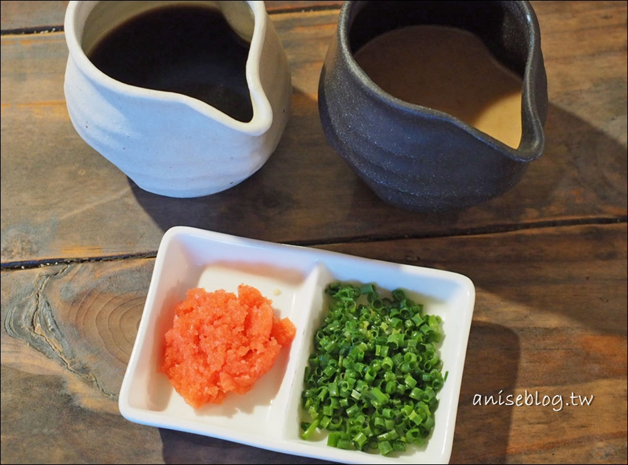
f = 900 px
camera range to the orange fish roe @ 222,343 (centimetres): 27.4
the dark brown sauce @ 180,56 to the surface at 31,204 dist (centimetres): 7.6
Euclidean the chopped green onion @ 373,371–the orange fish roe @ 222,343 (centimetres): 4.7
the chopped green onion @ 373,371 depth from viewpoint (centimetres): 27.7
